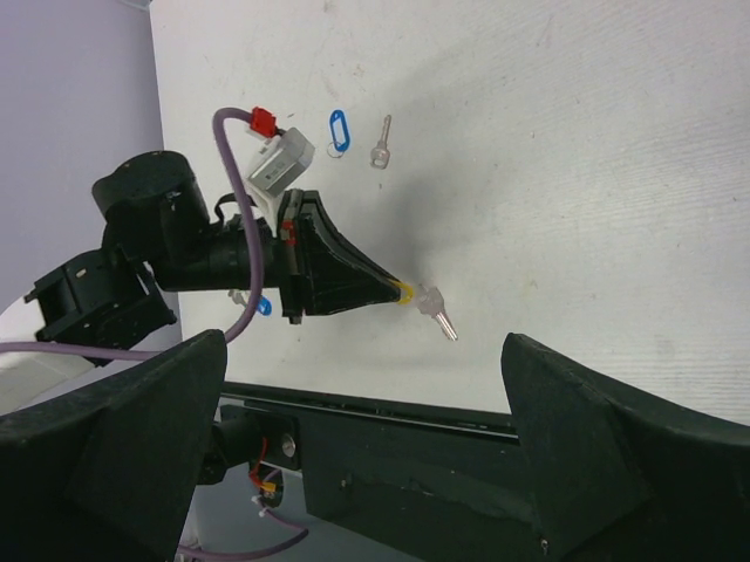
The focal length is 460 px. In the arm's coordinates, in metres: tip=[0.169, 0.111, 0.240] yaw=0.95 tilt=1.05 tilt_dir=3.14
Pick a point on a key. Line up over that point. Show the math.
Key: at (430, 303)
Where the gripper would land: (615, 287)
Gap right in the picture ≈ -0.161 m
Gap up in the picture ≈ -0.027 m
Picture right, in the arm's axes = (cos(yaw), sin(yaw)) = (cos(0.95), sin(0.95)) = (0.582, 0.813)
Picture up, in the arm's axes = (-sin(yaw), cos(yaw)) = (-0.813, 0.582)
Move = gap right × picture right + gap up × picture up = -0.161 × (0.582, 0.813) + (-0.027) × (-0.813, 0.582) = (-0.072, -0.147) m
Goal = tip + move = (0.169, 0.111) + (-0.072, -0.147) = (0.097, -0.036) m
Length of the move = √((-0.072)² + (-0.147)²) = 0.164 m
Lined up already (within 0.02 m)? 0.164 ≥ 0.02, so no
